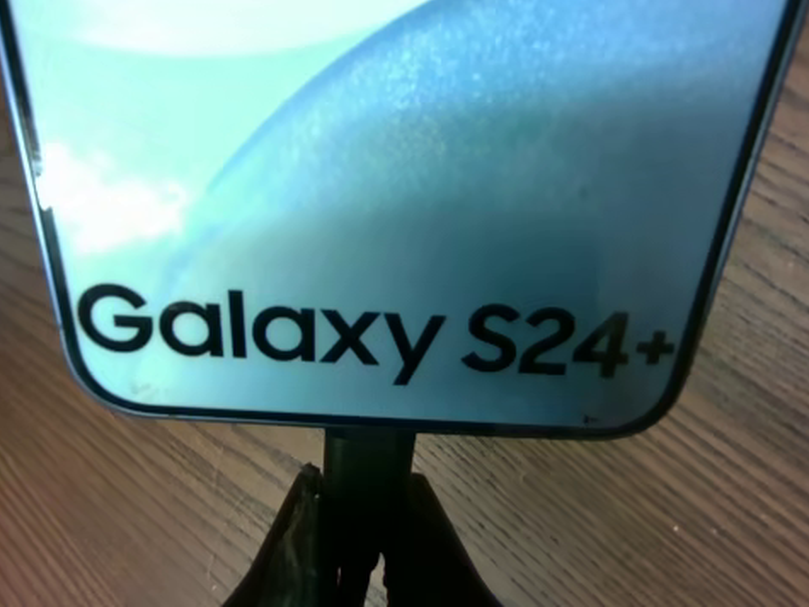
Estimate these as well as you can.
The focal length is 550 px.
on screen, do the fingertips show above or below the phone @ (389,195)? below
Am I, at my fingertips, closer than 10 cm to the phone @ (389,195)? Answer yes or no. yes
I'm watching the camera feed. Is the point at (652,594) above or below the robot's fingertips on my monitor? below
